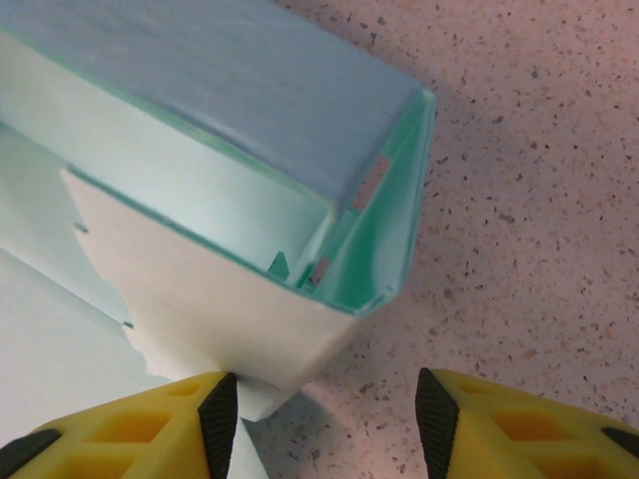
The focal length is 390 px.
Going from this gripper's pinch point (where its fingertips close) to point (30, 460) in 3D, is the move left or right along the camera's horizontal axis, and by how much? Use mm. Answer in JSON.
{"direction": "left", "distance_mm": 43}

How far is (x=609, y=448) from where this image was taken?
57 millimetres

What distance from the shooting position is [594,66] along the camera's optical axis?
0.19 m

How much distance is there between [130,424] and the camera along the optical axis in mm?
70

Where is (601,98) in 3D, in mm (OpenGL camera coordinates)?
(137, 71, -188)

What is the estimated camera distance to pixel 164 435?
0.202 feet

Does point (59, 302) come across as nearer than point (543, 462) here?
No

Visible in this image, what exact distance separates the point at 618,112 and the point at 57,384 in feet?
0.91

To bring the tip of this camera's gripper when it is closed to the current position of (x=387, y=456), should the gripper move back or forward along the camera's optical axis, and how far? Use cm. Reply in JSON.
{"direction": "forward", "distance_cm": 6.1}

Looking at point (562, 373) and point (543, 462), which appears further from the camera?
point (562, 373)

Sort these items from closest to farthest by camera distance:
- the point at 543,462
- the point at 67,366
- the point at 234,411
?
the point at 543,462 < the point at 234,411 < the point at 67,366

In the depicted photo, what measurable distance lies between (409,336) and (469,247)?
0.05 metres

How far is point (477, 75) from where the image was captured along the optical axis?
0.602 ft

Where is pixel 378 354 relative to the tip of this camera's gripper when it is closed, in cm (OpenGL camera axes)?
(2.2, -1.1, -6.6)

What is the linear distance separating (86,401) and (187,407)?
10.7cm

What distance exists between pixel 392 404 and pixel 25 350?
0.476ft

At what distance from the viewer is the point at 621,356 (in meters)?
0.17

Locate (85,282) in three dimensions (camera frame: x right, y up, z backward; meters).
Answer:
(-0.093, -0.016, -0.153)

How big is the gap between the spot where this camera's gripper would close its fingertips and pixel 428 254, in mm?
92

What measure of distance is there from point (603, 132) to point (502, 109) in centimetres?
5.1

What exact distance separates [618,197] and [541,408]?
159mm

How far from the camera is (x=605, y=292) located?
0.568 ft

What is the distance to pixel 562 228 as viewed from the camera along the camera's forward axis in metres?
0.18

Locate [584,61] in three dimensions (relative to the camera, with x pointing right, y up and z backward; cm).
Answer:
(13.0, 9.0, -19.1)

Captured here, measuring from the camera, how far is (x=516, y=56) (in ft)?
0.61

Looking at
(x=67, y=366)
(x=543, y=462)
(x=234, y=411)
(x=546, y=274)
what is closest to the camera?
(x=543, y=462)
